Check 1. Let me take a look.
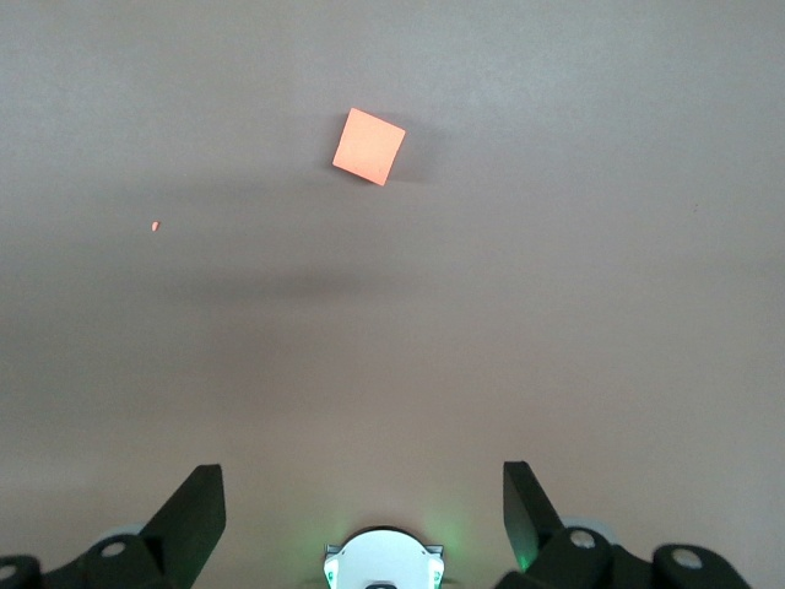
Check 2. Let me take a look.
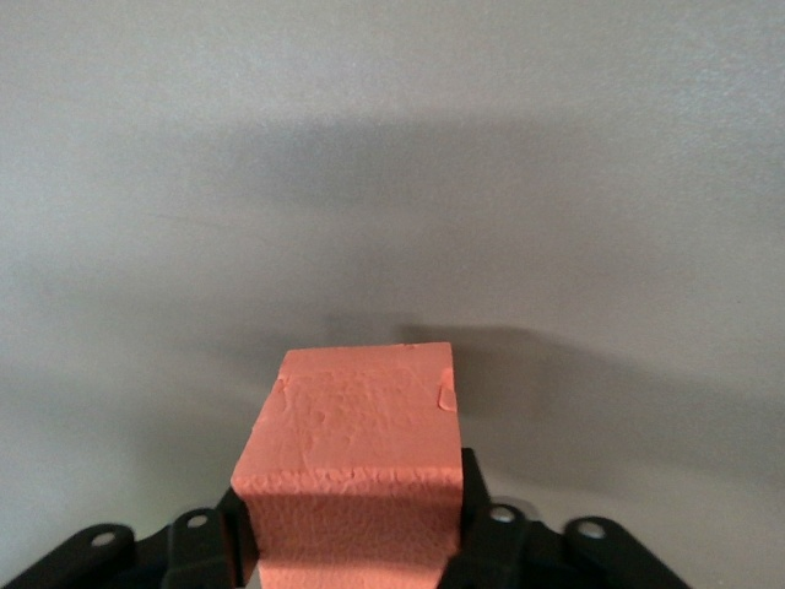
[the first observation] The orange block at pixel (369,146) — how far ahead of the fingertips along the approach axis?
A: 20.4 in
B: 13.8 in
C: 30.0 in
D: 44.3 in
B: 13.8 in
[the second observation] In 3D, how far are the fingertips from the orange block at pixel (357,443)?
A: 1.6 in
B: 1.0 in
A: 1.6 in
